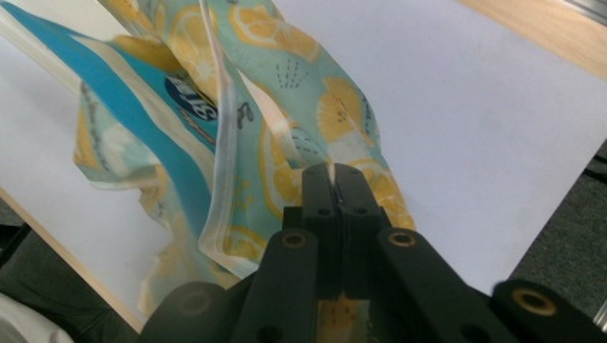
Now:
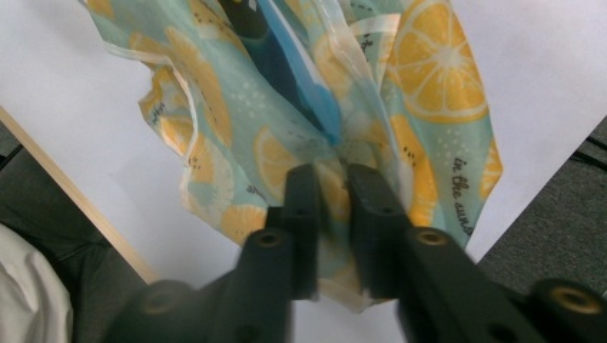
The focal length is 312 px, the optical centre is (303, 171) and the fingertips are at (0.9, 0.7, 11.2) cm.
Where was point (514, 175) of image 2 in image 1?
[499, 243]
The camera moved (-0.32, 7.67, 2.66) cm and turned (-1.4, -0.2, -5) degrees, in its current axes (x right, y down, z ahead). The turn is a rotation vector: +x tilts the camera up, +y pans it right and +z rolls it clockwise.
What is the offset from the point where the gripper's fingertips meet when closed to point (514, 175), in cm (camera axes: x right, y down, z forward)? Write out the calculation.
Same point in image 1: (499, 243)
Lens distortion: small
With the camera's turn undone = (499, 243) rotated by (1.4, 0.2, 5) degrees = (493, 252)
Disparity in y = 252 - 175 = 77 px
Pixels from centre = 252 - 171 = 81 px
Depth = (focal length * move down - pixels from centre * move ahead) / disparity = (312 * 7.67 - 81 * 2.66) / 77 = (2393.04 - 215.46) / 77 = 2177.58 / 77 = 28.3 cm
Right of the camera: about 19.4 cm
Down from the camera: about 0.4 cm
Offset = (right, down, depth) - fingertips = (19.4, 0.4, 28.3) - (0.9, 0.7, 11.2) = (18.5, -0.3, 17.1) cm
Would closing now pinch that exact spot? no
